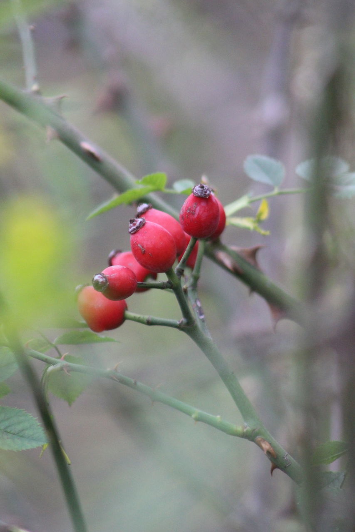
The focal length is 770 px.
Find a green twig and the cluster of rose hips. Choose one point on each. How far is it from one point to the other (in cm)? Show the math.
Green twig: pixel (149, 393), depth ≈ 18.9 cm
Cluster of rose hips: pixel (149, 254), depth ≈ 18.8 cm
Difference across the image ≈ 3.4 cm
Depth difference = 18.9 - 18.8 = 0.1 cm
Distance = sqrt(difference across the image^2 + depth difference^2) = sqrt(3.4^2 + 0.1^2) = 3.4 cm
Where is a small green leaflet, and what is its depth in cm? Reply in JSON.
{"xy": [133, 193], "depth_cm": 22.6}
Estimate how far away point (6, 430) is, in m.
0.176
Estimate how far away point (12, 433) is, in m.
0.176
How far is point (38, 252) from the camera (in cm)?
11.6
